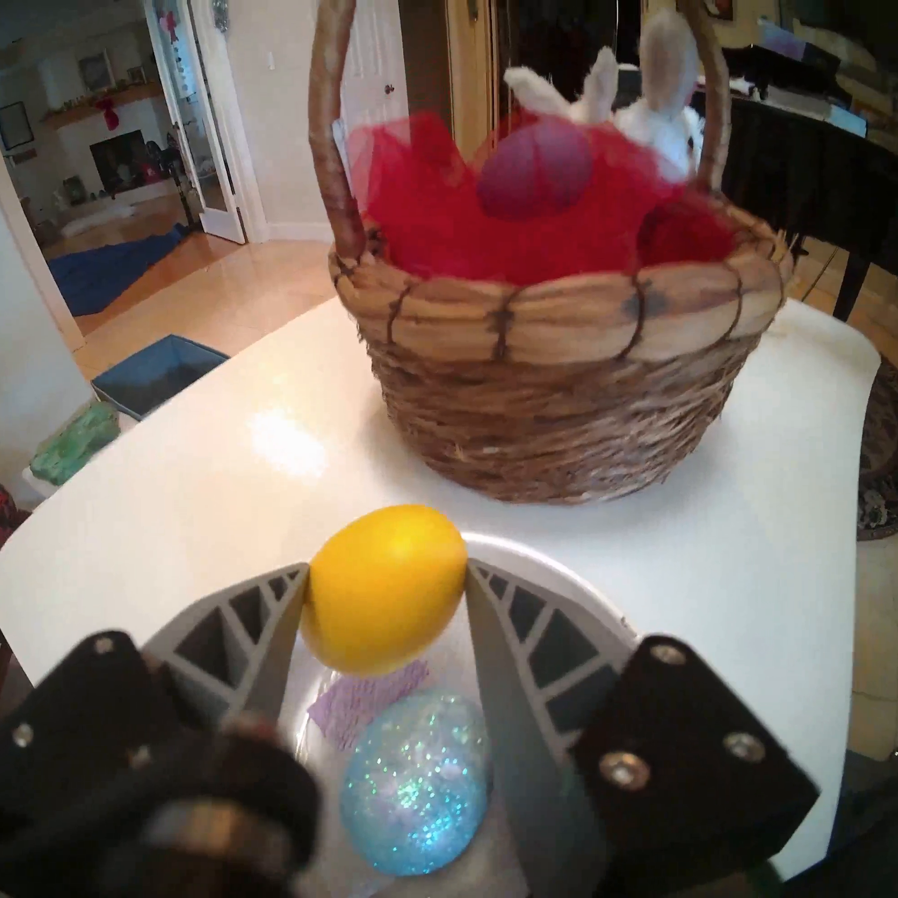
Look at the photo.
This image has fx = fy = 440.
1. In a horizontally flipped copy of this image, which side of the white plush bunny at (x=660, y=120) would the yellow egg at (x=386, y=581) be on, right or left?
right
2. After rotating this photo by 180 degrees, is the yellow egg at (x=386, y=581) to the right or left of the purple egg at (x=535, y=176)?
right
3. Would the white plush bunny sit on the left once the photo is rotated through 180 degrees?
yes
